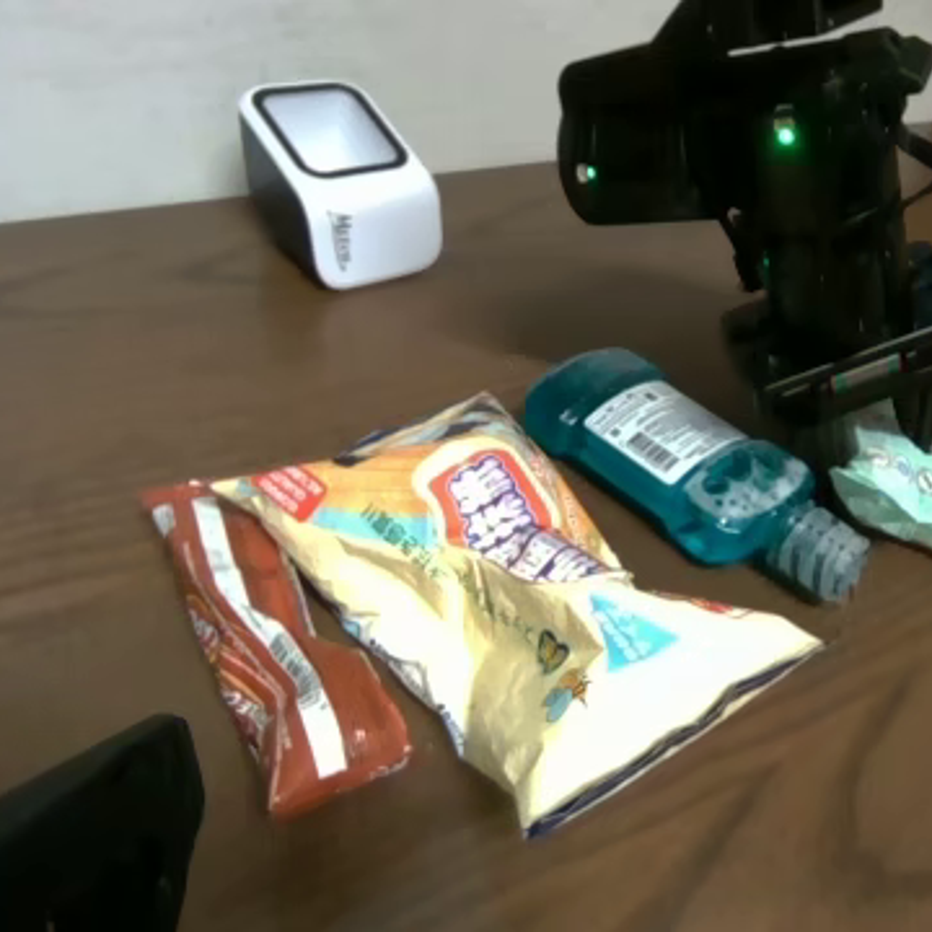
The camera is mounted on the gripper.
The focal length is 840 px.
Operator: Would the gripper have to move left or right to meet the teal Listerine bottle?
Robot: right
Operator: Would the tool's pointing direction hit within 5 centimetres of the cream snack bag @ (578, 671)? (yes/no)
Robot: No.
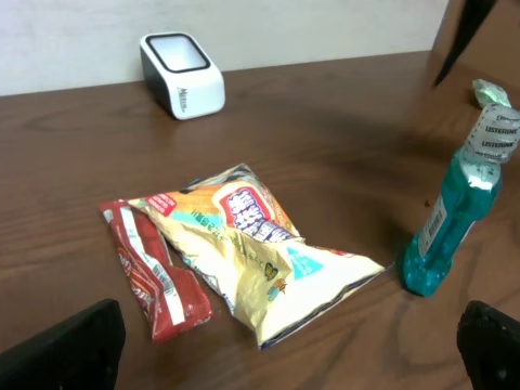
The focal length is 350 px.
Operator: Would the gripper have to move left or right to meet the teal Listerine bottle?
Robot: right
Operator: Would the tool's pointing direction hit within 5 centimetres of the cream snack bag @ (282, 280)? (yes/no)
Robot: No.
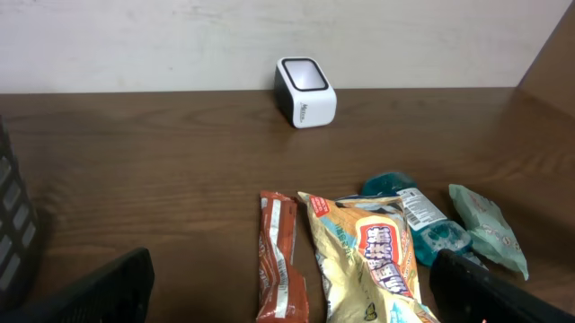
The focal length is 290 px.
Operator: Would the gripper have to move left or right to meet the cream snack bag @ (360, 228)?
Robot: right
